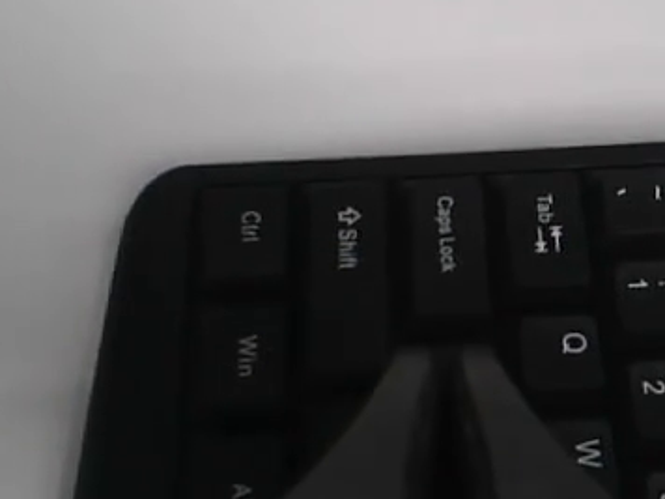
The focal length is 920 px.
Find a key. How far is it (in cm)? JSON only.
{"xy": [447, 245], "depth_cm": 17.4}
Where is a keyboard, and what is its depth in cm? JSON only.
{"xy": [660, 292], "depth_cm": 17.1}
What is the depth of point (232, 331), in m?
0.17
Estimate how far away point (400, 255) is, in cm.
17.4
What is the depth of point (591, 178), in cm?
18.1
